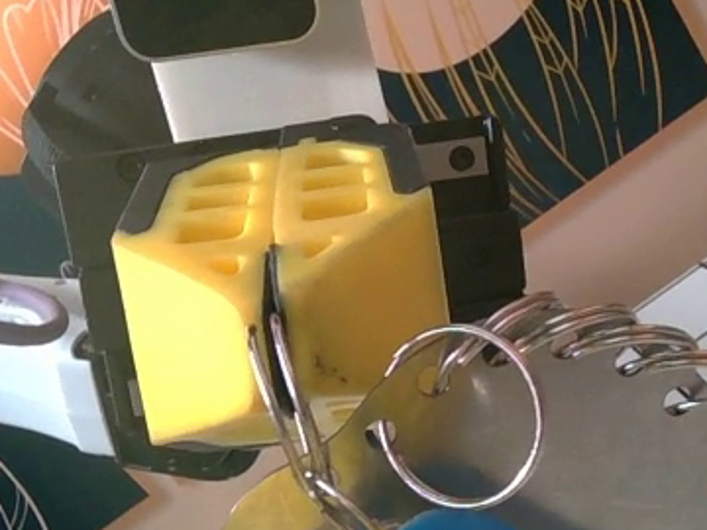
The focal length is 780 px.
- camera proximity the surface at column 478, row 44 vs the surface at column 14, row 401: The surface at column 14, row 401.
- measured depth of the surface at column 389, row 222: 113 mm.
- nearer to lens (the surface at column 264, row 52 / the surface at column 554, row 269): The surface at column 264, row 52.
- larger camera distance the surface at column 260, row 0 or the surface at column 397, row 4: The surface at column 397, row 4.
